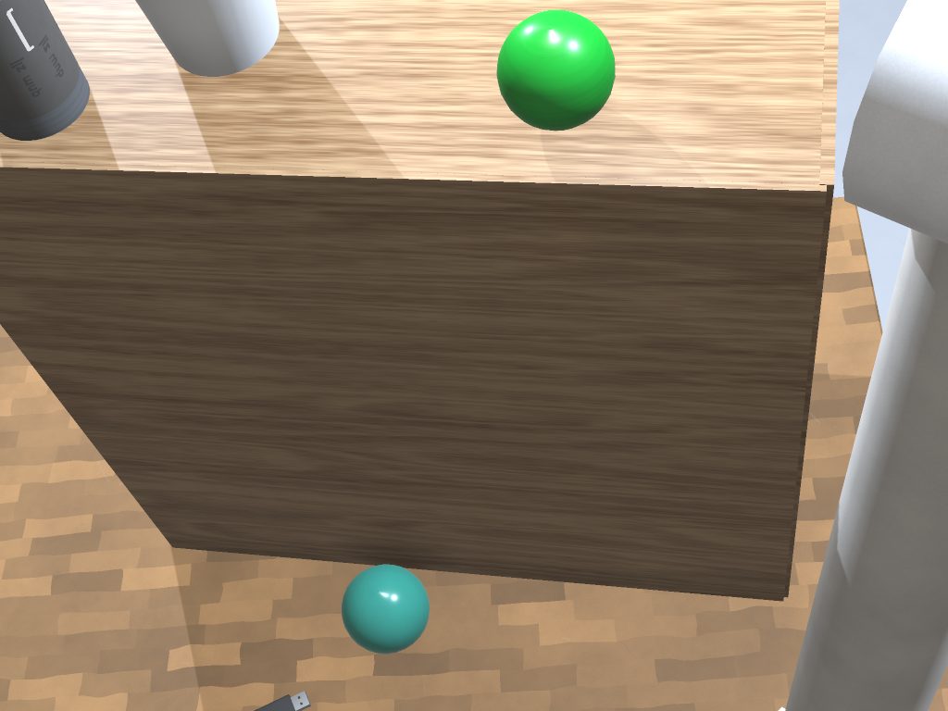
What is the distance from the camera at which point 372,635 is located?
1024mm

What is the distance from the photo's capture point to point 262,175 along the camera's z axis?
697 mm

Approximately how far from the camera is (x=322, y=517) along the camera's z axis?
1047 millimetres

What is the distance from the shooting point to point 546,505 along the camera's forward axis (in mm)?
970

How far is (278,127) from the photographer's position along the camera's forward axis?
0.71 m

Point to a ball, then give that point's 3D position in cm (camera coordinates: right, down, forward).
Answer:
(555,69), at (3.8, -13.1, 63.9)

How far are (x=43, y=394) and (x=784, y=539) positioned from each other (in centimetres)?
67.3

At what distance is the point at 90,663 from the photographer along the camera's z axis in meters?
1.10

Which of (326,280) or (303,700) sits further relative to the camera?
(303,700)

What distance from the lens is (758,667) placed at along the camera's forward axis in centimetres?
102.2

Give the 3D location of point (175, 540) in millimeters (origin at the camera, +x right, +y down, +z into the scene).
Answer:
(-243, 150, 1132)

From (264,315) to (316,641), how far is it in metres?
0.37

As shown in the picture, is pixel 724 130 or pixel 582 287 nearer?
pixel 724 130

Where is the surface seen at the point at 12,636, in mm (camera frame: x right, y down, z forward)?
(-372, 227, 1124)

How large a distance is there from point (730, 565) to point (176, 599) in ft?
1.45

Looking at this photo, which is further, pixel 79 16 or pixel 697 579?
pixel 697 579

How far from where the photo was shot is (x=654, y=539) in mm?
989

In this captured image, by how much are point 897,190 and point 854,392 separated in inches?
29.17
